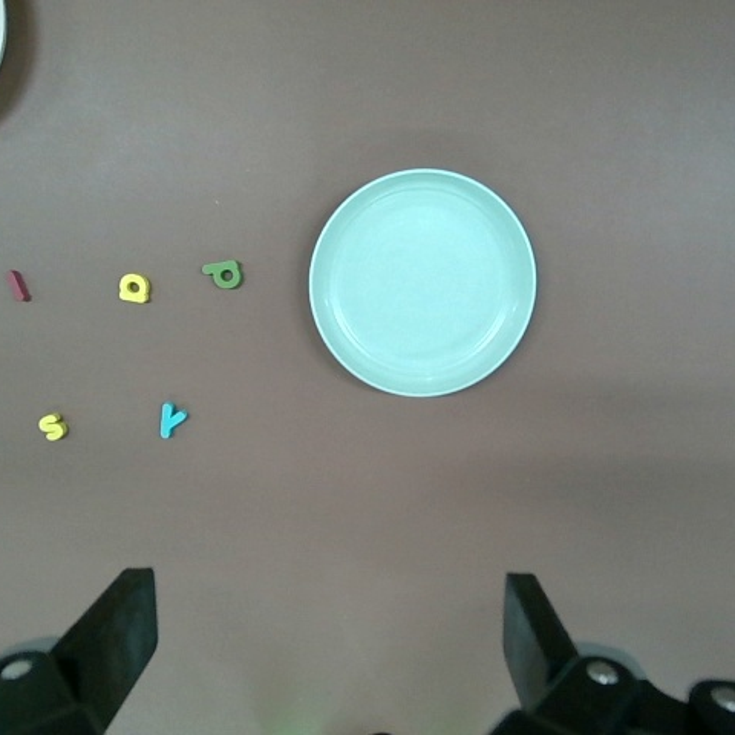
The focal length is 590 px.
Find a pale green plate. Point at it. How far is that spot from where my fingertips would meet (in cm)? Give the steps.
Where the fingertips would meet: pixel (335, 585), depth ≈ 16.4 cm
Pale green plate: pixel (423, 284), depth ≈ 54.0 cm
Forward = object depth - fingertip depth = 54.0 - 16.4 = 37.6 cm
Right of the fingertips ≈ 5.5 cm
Down from the fingertips ≈ -13.8 cm
Straight-line distance = √(forward² + right² + down²) = √(37.6² + 5.5² + (-13.8)²) = 40.4 cm
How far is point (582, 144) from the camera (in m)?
0.517
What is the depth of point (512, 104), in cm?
51.0
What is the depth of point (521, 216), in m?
0.530
